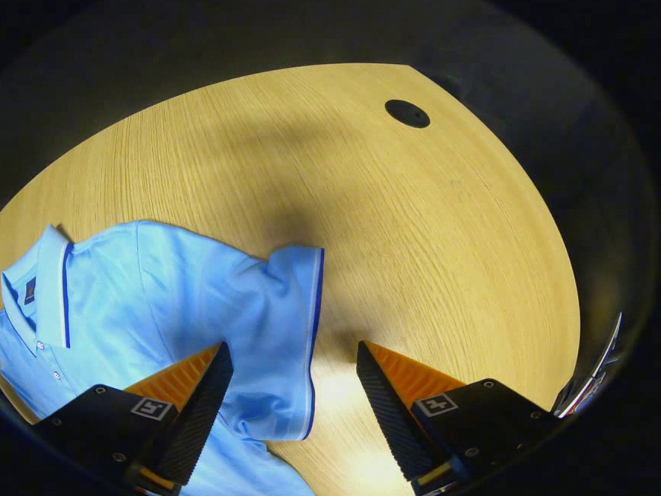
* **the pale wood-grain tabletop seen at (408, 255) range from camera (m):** 0.161
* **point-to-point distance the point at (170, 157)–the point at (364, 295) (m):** 0.191
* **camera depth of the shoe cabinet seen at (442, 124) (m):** not found
